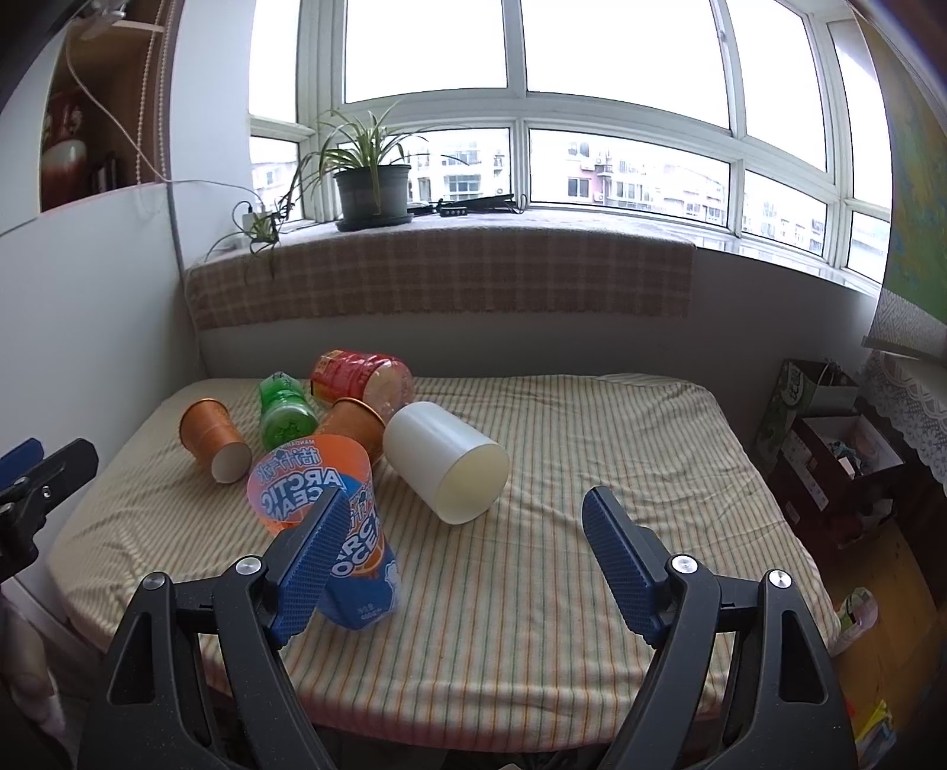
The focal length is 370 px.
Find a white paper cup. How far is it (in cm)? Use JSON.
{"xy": [455, 466], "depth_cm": 24.6}
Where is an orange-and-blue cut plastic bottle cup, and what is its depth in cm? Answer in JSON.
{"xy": [284, 485], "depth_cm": 16.1}
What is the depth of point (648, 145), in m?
0.955
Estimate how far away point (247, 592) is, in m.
0.060
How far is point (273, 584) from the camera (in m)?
0.065
